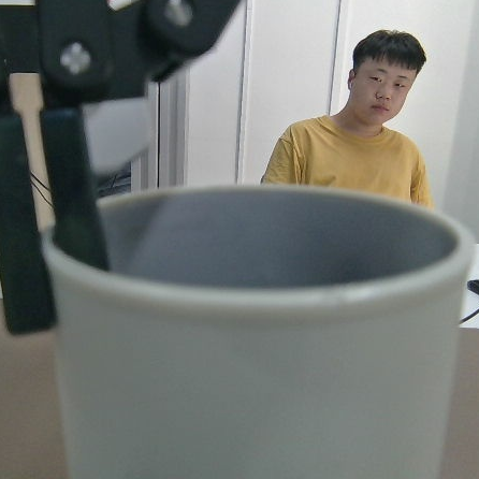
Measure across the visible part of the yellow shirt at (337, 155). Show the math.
True size ~ 48.4 cm
Edge pixels: (275, 146), (425, 168)
Size in the image = sqrt((425 - 275)**2 + (168 - 146)**2) = 152 px
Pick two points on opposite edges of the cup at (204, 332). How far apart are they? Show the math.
True size ~ 8.0 cm
Edge pixels: (56, 332), (456, 332)
Size in the image = 456 - 56 = 400 px
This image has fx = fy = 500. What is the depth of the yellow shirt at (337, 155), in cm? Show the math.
Depth = focal length * true size / size in the image = 500 * 48.4 / 152 = 159.2 cm
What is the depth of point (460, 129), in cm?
237.6
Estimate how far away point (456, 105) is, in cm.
235.1
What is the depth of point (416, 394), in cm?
9.2
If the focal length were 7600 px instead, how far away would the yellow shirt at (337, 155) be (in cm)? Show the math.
Depth = focal length * true size / size in the image = 7600 * 48.4 / 152 = 2420.0 cm
